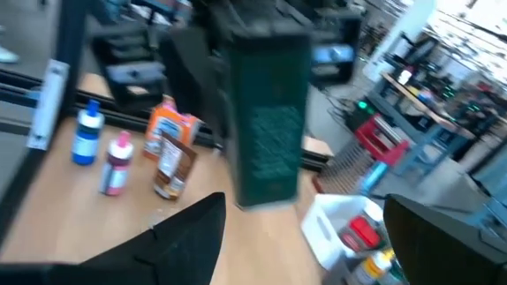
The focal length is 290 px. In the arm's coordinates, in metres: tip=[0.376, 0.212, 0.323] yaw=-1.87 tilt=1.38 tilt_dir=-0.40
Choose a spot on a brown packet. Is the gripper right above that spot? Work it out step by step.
Brown packet: pixel (177, 158)
Going straight down, the gripper lands: below the picture
Gap right in the picture: about -0.083 m
Gap up in the picture: about 0.316 m
Picture right, in the arm's axes = (cos(yaw), sin(yaw)) = (cos(-1.87), sin(-1.87)) = (-0.295, -0.956)
Picture up, in the arm's axes = (-sin(yaw), cos(yaw)) = (0.956, -0.295)
Move = gap right * picture right + gap up * picture up = -0.083 * (-0.295, -0.956) + 0.316 * (0.956, -0.295) = (0.327, -0.014) m
Target = tip + move = (0.376, 0.212) + (0.327, -0.014) = (0.703, 0.198) m
Length of the move = sqrt(0.327^2 + (-0.014)^2) = 0.327 m
Lined up (within 0.02 m)? 0.327 >= 0.02, so no
